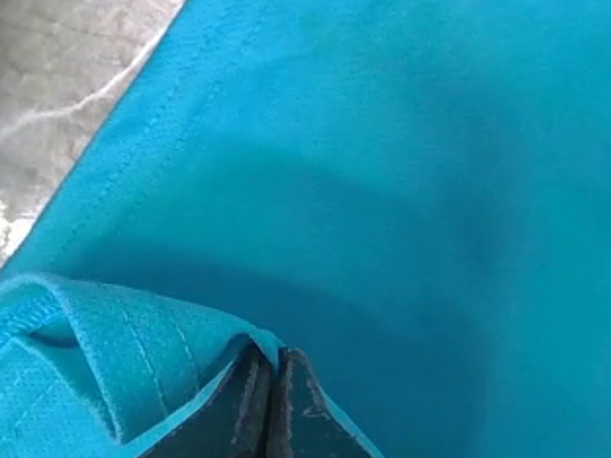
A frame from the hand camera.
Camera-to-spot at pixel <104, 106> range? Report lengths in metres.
0.191 metres

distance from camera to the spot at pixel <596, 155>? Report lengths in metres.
0.193 metres

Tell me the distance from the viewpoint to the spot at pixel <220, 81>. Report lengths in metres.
0.186 metres

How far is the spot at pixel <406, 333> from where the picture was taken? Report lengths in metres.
0.197 metres

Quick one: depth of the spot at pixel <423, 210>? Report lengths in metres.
0.193 metres

